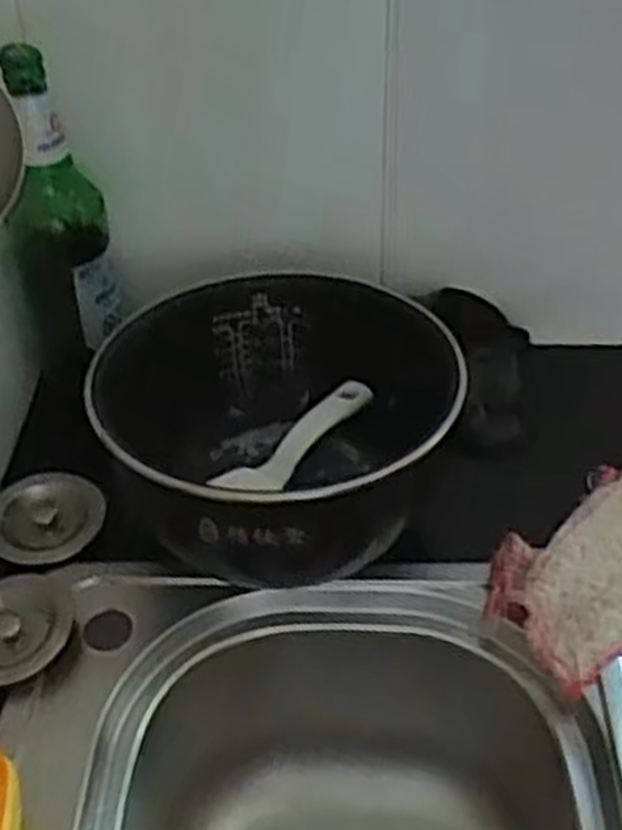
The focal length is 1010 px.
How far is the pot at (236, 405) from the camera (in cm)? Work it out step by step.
Edge pixels: (84, 408), (465, 408)
Actual size: about 25.5 cm
Size in pixels = 465 - 84 = 381 px
Distance = focal length * actual size / size in pixels = 1010 * 25.5 / 381 = 67.6 cm
